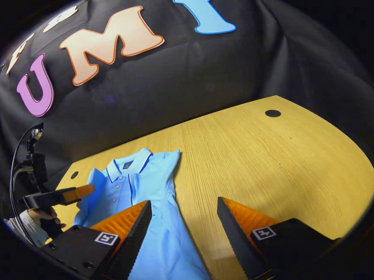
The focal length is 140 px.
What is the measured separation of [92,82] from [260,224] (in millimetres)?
559

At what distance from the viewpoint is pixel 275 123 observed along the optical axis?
1.113 ft

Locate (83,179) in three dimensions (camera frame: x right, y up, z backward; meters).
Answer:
(-0.401, -0.171, -0.398)

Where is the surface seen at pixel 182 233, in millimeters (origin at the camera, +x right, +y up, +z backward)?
(-6, -169, -170)

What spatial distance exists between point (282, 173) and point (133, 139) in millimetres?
519

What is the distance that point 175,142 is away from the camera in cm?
41.9

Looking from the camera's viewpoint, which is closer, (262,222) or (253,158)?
(262,222)

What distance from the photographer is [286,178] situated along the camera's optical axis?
200 mm

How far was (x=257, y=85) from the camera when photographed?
1.579 ft

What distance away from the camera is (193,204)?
226 millimetres

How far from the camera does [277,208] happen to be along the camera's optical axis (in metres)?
0.161

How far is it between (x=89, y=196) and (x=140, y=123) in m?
0.341

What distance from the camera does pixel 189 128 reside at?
469 mm

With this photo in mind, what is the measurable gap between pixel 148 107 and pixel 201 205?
388 mm

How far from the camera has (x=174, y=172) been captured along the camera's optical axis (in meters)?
0.314

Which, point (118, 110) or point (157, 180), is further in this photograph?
point (118, 110)

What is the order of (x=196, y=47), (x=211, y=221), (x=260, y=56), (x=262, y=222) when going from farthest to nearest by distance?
(x=260, y=56), (x=196, y=47), (x=211, y=221), (x=262, y=222)
